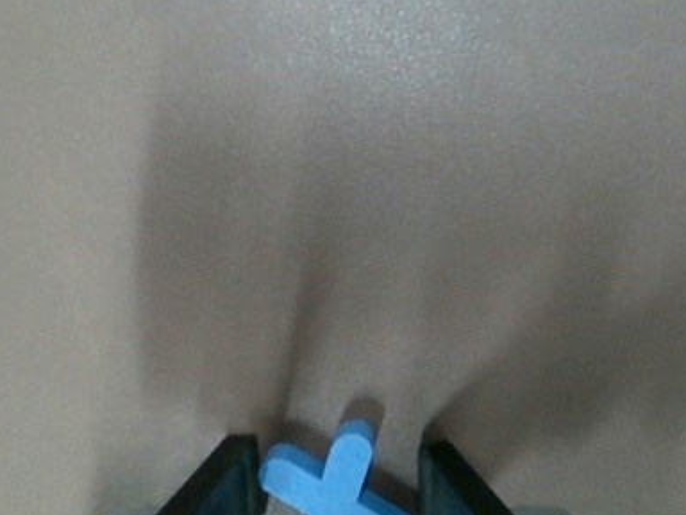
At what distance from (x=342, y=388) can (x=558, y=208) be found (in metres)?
0.059

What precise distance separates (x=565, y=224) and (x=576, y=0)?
0.143ft

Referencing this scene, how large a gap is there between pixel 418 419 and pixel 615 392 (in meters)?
0.041

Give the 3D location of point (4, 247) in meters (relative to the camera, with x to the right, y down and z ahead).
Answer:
(-0.072, -0.002, 0.152)

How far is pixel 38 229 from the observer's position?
0.151 metres

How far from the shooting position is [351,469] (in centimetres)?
14.5

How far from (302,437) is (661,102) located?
10.1cm

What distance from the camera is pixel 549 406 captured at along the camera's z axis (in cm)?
14.4

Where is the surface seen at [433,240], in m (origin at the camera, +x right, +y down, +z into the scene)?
(0.018, -0.004, 0.140)

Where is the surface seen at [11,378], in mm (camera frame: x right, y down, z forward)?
(-73, 26, 158)

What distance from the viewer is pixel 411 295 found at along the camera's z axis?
0.469ft

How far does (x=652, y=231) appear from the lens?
134mm

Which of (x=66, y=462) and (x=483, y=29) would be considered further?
(x=66, y=462)

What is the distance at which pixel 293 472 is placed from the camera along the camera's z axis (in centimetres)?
14.7

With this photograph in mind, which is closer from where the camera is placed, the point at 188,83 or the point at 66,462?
the point at 188,83

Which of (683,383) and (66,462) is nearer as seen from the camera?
(683,383)

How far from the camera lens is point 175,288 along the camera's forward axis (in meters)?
0.149

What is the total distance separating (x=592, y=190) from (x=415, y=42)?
0.046m

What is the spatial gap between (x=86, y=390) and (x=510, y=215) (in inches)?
3.90

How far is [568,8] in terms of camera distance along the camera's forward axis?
12.8 cm

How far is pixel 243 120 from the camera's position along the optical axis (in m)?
0.140
